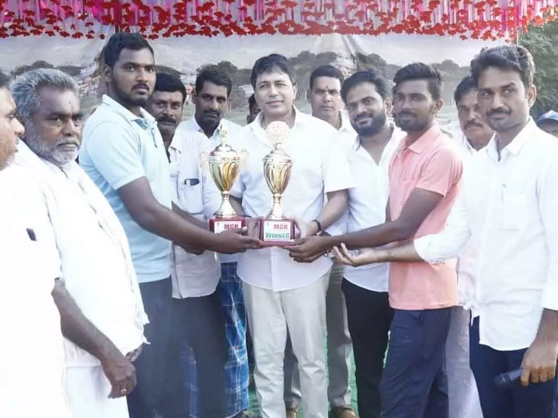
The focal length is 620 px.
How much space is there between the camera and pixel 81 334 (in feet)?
6.96

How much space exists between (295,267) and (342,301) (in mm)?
954

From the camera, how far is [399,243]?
3.19 metres

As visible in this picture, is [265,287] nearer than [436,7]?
Yes

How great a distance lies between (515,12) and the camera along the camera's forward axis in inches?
245

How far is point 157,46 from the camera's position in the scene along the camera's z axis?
621 cm

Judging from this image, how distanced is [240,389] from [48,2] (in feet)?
12.7

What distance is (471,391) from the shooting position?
3347mm

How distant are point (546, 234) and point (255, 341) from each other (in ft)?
5.54

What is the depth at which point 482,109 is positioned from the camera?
2.48 meters

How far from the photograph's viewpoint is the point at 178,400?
3.80m

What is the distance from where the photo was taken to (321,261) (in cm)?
341

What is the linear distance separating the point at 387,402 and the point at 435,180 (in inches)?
43.1

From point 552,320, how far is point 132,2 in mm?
4846

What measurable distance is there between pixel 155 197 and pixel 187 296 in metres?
0.80

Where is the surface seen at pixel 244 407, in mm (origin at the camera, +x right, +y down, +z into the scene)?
(-225, 1295, 4002)

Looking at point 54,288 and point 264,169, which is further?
point 264,169

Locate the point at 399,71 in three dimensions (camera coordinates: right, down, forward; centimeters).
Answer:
(63, -72, 324)

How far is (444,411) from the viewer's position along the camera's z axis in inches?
129

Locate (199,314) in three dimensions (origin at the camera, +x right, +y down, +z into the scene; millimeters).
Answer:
(-481, 640, 3728)

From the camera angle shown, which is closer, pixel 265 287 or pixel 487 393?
pixel 487 393

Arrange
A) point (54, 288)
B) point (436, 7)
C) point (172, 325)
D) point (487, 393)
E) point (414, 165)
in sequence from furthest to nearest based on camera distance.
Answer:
point (436, 7)
point (172, 325)
point (414, 165)
point (487, 393)
point (54, 288)

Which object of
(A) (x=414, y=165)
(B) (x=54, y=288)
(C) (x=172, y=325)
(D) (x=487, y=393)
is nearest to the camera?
(B) (x=54, y=288)
